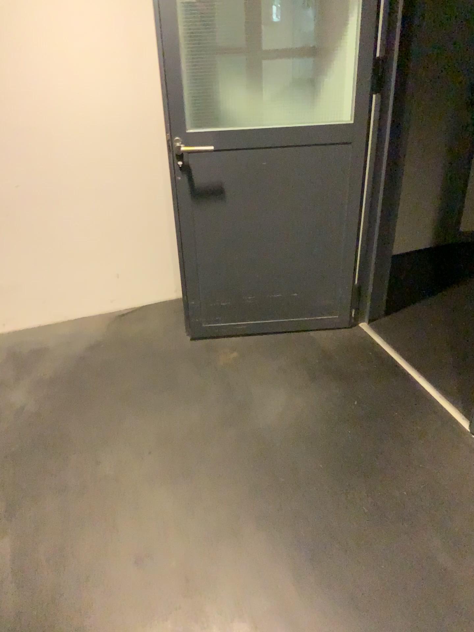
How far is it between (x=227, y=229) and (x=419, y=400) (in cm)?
115

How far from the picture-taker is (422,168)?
334 cm

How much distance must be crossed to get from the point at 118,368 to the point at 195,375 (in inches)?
15.4

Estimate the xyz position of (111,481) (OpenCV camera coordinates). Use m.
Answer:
(-0.47, 0.64, 1.96)

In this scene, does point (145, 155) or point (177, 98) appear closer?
point (177, 98)

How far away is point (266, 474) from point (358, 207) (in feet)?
4.22

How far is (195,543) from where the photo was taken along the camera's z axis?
5.64 feet

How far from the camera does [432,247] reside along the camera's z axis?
3596 mm

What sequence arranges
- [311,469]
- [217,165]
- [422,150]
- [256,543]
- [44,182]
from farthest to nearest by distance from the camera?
1. [422,150]
2. [44,182]
3. [217,165]
4. [311,469]
5. [256,543]

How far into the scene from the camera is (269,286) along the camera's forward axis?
8.63ft

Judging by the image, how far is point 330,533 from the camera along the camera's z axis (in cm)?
173

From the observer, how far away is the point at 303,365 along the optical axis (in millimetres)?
2525

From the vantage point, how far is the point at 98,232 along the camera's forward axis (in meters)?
2.84

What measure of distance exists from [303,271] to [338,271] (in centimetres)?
18

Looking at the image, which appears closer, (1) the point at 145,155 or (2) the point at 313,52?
(2) the point at 313,52

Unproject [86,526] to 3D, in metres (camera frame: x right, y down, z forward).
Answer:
(-0.51, 0.74, 1.79)

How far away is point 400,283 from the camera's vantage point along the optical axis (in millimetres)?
3189

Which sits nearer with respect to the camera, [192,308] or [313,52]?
[313,52]

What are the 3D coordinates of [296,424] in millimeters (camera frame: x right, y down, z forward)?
(250, 478, 2176)

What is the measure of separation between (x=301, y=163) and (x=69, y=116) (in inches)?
44.8

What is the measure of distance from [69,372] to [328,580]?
5.09 ft

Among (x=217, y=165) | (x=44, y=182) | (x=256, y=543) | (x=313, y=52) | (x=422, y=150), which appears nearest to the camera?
(x=256, y=543)

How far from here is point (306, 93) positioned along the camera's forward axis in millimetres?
2207
